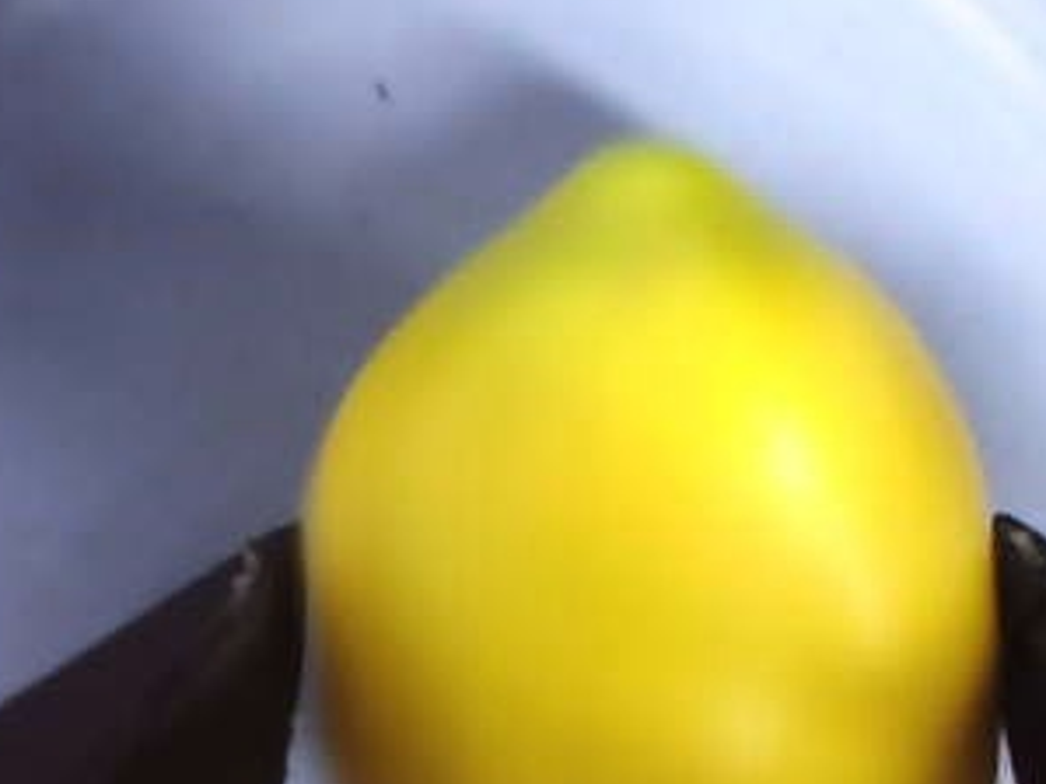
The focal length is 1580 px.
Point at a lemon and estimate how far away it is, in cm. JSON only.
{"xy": [655, 551], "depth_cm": 10.3}
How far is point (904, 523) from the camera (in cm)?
10.9
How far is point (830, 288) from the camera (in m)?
0.12
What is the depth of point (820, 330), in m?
0.11
